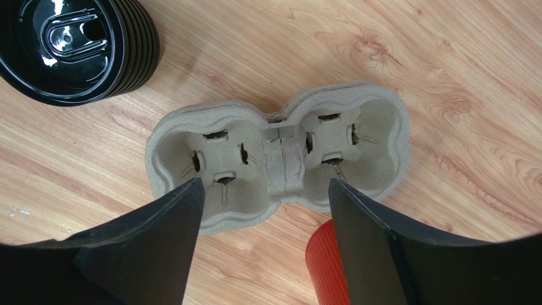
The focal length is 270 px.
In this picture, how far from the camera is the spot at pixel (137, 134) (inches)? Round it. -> 11 inches
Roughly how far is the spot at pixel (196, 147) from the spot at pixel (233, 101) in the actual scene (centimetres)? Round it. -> 6 centimetres
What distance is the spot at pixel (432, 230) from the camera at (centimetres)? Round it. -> 8 centimetres
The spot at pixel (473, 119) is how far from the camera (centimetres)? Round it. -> 30 centimetres
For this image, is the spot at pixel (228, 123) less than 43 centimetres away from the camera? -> yes
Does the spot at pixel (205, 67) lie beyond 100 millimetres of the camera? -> yes
